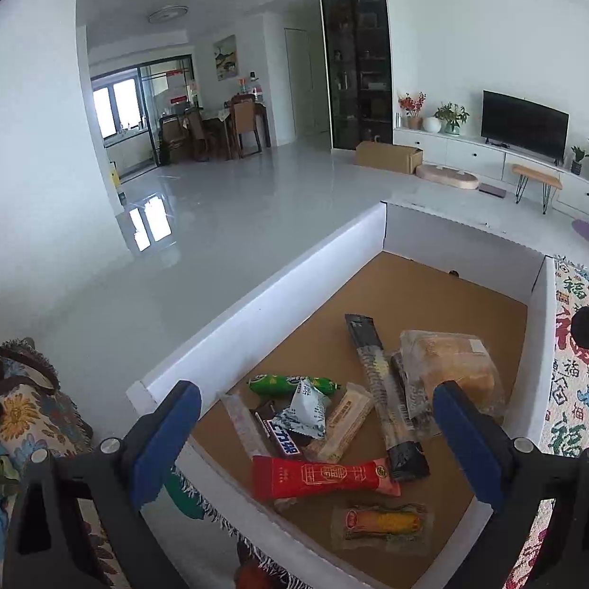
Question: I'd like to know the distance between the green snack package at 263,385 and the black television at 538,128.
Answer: 298.8 cm

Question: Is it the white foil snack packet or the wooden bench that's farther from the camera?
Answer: the wooden bench

